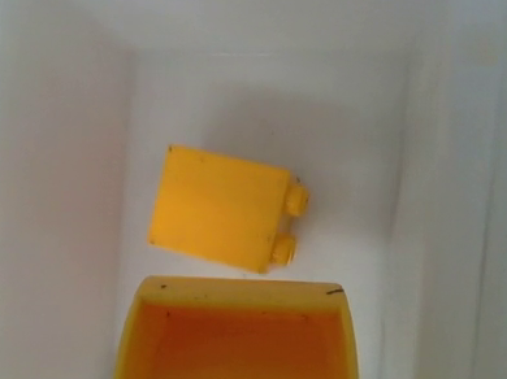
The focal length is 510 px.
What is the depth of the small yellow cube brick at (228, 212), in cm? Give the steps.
Physical size ≈ 3.1 cm
Edges: (217, 261), (241, 160)
Size in the image = √((241 − 217)² + (261 − 160)²) = 104 px
Depth = focal length × physical size / size in the image = 510 × 3.1 / 104 = 15.2 cm
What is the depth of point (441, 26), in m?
0.103
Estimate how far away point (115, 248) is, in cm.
18.5
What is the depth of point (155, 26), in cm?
16.1
